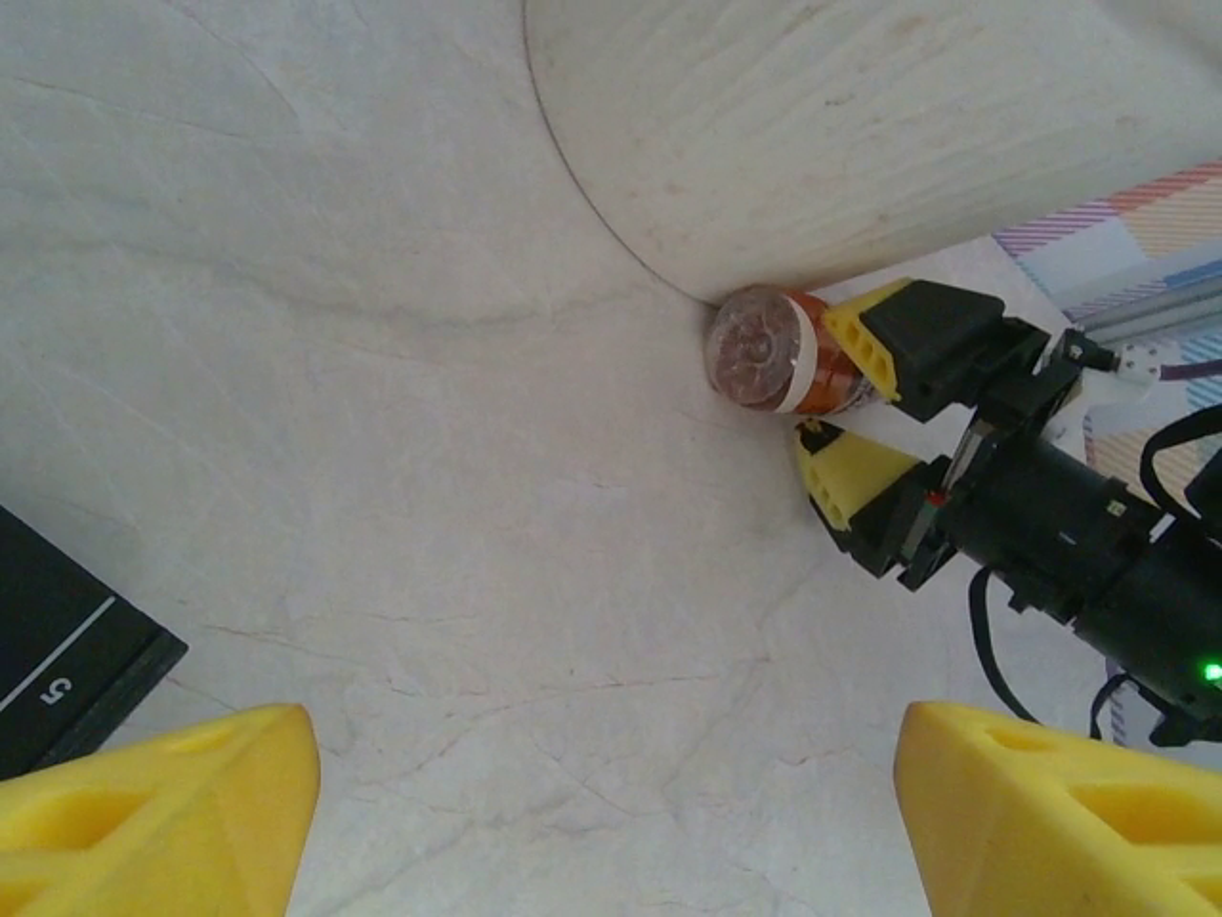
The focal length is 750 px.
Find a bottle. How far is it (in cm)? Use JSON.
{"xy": [774, 358], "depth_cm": 33.5}
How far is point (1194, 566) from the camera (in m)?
0.257
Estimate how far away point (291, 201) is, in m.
0.248
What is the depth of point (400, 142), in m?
0.280
